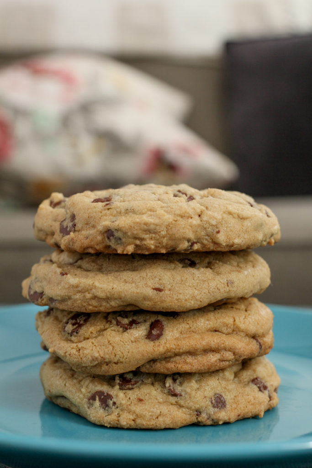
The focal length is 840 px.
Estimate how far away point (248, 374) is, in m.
0.306
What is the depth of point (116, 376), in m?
0.292
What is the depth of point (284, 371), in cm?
33.8
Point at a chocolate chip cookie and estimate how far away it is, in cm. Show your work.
Location: (156, 221)
Opposite edges: (36, 219), (277, 221)
Span in pixels = √((277 - 36)² + (221 - 219)²) = 241 px
Physical span ≈ 8.2 cm
Distance = focal length · physical span / span in pixels = 840 · 8.2 / 241 = 28.6 cm
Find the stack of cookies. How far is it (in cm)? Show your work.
Location: (155, 306)
Opposite edges: (73, 195), (239, 418)
Span in pixels = √((239 - 73)² + (418 - 195)²) = 278 px
Physical span ≈ 9.6 cm
Distance = focal length · physical span / span in pixels = 840 · 9.6 / 278 = 29.0 cm
